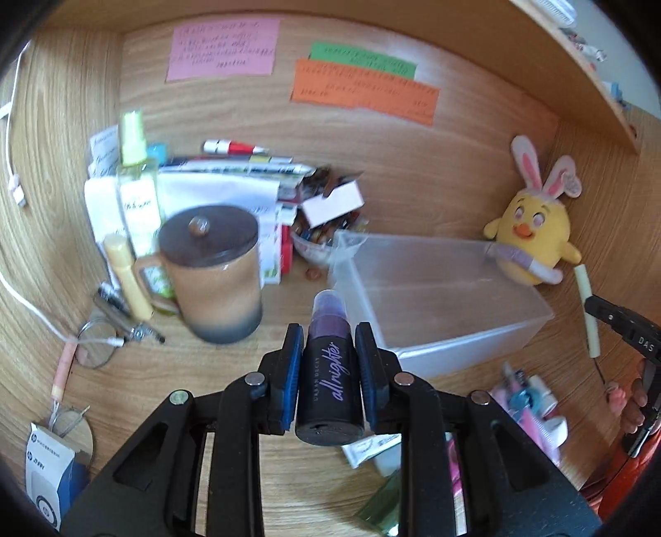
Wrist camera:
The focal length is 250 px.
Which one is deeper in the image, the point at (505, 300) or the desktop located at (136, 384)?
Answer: The point at (505, 300).
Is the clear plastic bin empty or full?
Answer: Empty
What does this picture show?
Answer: A black gripper holds a dark bottle above a cluttered wooden desk, with a clear plastic bin and a plush toy behind it.
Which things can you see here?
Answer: A dark bottle, a lidded mug, a clear plastic bin, a yellow plush toy with bunny ears, sticky notes, pens, a spray bottle, white cables and a second gripper at the right.
